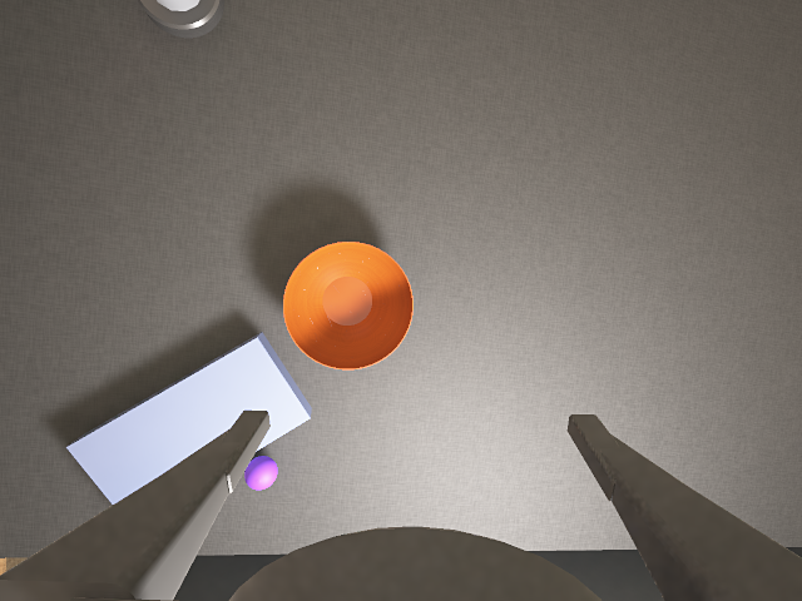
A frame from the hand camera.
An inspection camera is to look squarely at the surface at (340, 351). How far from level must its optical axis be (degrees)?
Around 35 deg.
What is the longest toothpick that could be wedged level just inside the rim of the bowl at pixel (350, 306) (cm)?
Around 14.7 cm.
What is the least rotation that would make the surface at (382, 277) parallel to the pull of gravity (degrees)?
Around 42 deg.
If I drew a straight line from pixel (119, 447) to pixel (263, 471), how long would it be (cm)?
Around 16.3 cm.
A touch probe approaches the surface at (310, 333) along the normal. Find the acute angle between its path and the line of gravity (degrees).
Around 54 deg.
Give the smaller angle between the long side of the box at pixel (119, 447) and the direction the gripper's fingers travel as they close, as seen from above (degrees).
Around 29 deg.
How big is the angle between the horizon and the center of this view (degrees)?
Around 78 deg.
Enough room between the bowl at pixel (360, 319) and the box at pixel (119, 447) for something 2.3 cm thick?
Yes.
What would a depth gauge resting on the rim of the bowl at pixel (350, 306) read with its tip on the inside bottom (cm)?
Around 6.2 cm.
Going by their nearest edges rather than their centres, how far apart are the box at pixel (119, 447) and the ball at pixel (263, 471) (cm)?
Around 1.3 cm.
